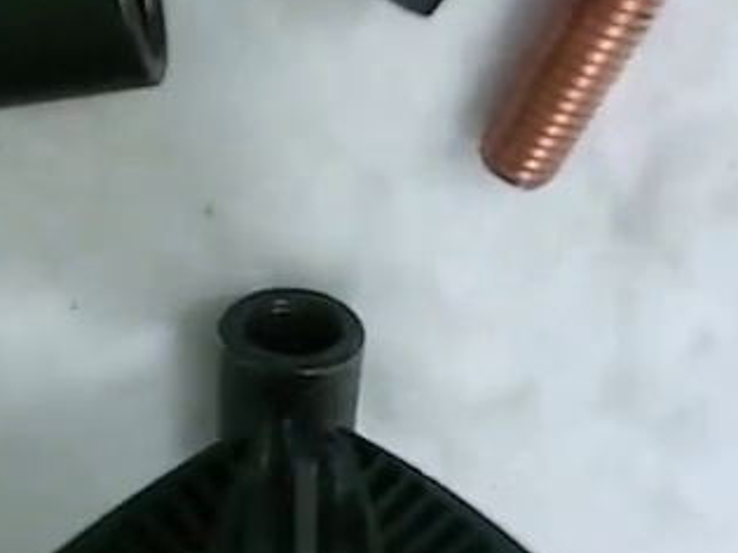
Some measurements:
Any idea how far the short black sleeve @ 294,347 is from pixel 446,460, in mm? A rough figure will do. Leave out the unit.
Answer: 29
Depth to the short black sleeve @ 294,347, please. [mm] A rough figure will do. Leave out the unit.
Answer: 124
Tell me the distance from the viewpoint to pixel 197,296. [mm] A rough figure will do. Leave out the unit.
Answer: 126
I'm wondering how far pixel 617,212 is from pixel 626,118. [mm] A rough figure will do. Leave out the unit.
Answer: 11
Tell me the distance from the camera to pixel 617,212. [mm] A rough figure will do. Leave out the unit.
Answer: 122
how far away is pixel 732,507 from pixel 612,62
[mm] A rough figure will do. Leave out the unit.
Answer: 68
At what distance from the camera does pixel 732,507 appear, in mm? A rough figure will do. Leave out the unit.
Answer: 142
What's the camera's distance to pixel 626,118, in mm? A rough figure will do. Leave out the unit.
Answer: 116
